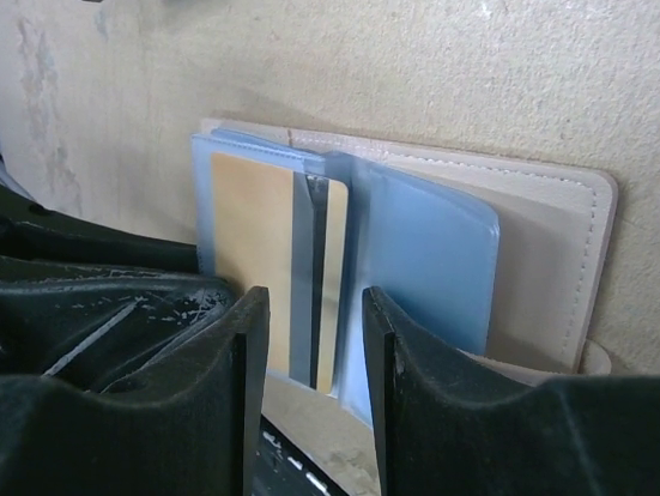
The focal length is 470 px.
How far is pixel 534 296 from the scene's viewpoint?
0.394 ft

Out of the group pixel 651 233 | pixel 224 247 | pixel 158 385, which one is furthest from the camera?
pixel 224 247

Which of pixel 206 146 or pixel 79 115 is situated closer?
pixel 206 146

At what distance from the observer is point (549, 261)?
0.377 ft

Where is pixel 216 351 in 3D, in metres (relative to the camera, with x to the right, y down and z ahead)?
(-0.022, 0.020, 0.091)

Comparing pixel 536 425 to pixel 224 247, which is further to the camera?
pixel 224 247

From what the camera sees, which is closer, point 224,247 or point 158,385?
point 158,385

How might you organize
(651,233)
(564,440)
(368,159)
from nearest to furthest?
(564,440)
(651,233)
(368,159)

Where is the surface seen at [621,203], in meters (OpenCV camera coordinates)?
(0.062, -0.010, 0.101)

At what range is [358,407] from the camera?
0.173m

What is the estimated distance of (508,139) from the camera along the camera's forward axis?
0.374 ft

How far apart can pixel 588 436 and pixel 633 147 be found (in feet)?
0.278

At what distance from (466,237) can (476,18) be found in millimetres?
52

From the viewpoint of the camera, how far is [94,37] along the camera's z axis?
0.265 m

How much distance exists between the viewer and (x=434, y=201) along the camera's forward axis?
4.86 inches

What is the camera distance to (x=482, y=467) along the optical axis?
4.8 cm

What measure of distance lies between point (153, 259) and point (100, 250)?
0.020 m

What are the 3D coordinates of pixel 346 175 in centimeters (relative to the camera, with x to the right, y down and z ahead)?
(0.5, -2.2, 14.4)

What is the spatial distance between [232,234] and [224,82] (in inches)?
2.57

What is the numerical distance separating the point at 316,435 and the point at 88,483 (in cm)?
18.8

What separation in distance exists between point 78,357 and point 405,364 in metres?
0.136

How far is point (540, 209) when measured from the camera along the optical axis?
112 millimetres

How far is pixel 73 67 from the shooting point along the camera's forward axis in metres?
0.298
